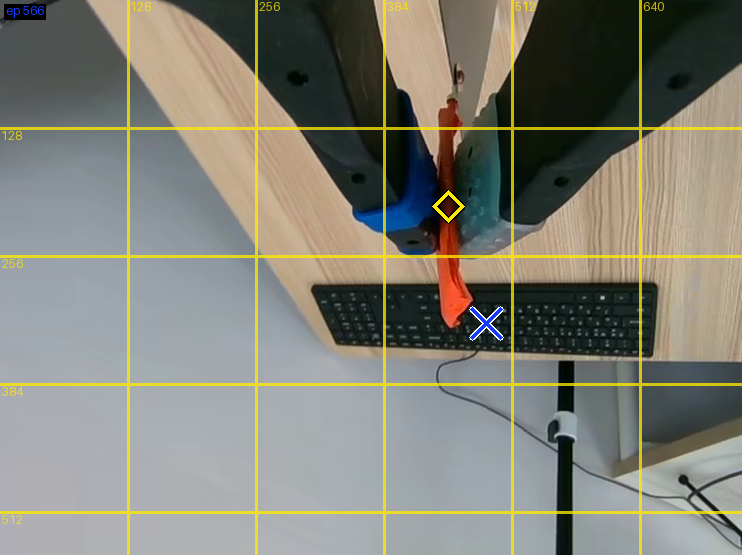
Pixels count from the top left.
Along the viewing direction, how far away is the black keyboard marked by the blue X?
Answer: About 61.3 centimetres from the camera.
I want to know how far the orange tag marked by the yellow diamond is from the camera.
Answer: 12.3 centimetres or so.
